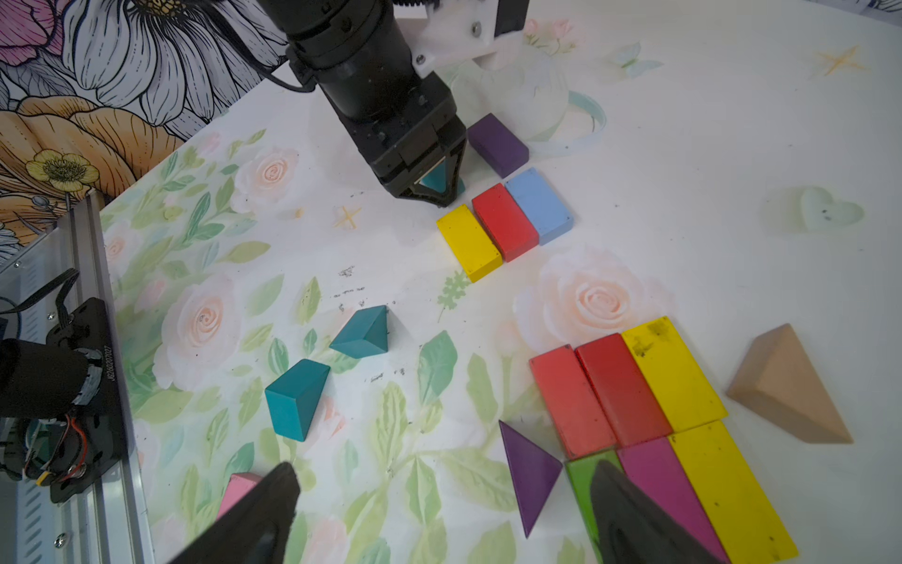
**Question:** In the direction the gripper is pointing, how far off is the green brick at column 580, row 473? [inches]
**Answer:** 2.3 inches more.

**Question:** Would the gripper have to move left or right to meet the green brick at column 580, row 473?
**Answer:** Right, that's it.

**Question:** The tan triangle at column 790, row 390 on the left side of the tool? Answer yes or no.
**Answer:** No.

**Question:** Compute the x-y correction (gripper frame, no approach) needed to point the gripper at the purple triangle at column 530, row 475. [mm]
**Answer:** You'd move 48 millimeters right and 76 millimeters down.

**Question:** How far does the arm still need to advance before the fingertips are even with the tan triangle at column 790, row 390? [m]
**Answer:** The tan triangle at column 790, row 390 is 0.064 meters ahead.

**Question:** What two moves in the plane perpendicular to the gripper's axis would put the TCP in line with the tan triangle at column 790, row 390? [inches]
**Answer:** Shift 7.0 inches right and 1.0 inches down.

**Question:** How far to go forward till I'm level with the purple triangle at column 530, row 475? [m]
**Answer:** Looks like 0.054 meters.

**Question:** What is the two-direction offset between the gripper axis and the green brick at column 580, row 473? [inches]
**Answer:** Go 3.1 inches right and 3.2 inches down.

